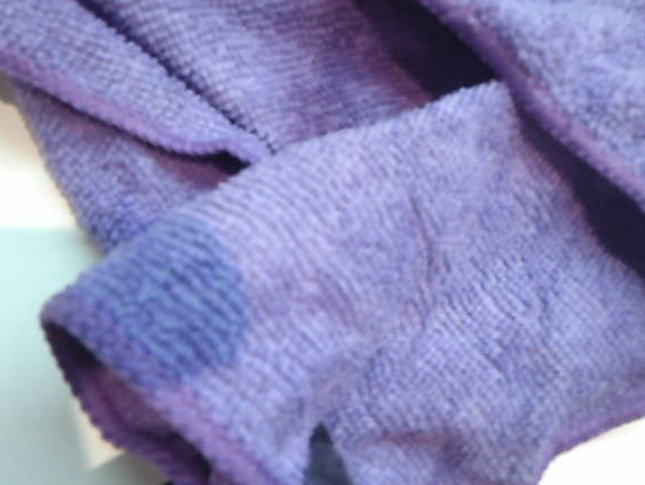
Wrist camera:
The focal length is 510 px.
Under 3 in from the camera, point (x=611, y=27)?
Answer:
no
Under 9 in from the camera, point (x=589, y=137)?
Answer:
yes
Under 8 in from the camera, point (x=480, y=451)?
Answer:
yes
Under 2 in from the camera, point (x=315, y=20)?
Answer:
no
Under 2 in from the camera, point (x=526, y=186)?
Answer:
no
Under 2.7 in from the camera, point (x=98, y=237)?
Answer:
no
